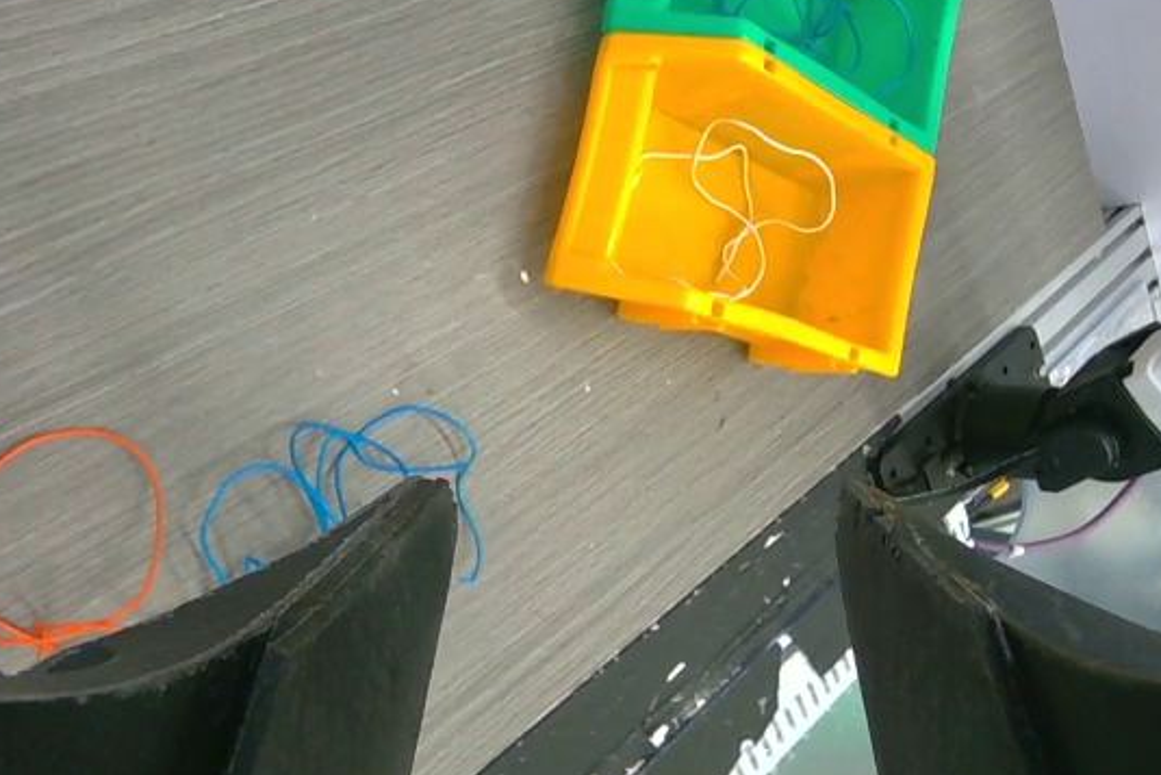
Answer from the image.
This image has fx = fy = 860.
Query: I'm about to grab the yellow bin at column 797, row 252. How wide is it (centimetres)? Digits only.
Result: 12.4
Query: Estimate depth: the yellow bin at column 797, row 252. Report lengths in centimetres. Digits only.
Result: 49.0
